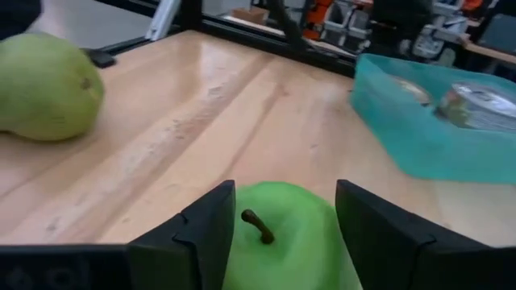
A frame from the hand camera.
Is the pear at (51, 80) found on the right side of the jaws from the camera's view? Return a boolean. false
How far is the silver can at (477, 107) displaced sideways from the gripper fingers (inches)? 8.9 in right
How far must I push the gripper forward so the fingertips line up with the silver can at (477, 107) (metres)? 0.181 m
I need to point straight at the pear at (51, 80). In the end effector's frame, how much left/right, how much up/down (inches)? 6.1 in left, then 1.4 in up
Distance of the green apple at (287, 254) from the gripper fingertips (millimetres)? 27 mm
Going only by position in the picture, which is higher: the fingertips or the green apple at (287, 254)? the fingertips
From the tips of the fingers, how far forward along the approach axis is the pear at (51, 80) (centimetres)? 8.8 cm
